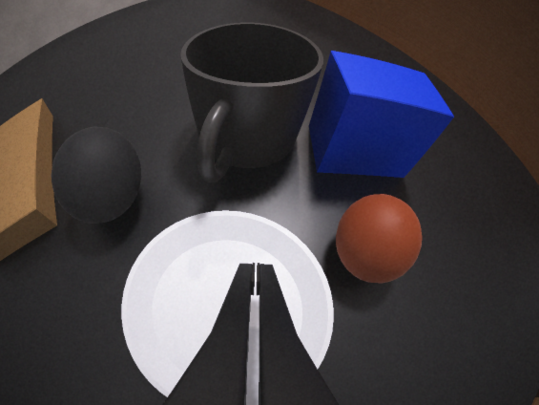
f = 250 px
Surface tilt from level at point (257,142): 86 deg
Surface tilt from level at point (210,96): 88 deg
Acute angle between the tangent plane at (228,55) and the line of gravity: 3 deg
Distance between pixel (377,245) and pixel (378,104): 3.3 inches
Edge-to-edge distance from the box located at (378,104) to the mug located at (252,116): 0.3 inches
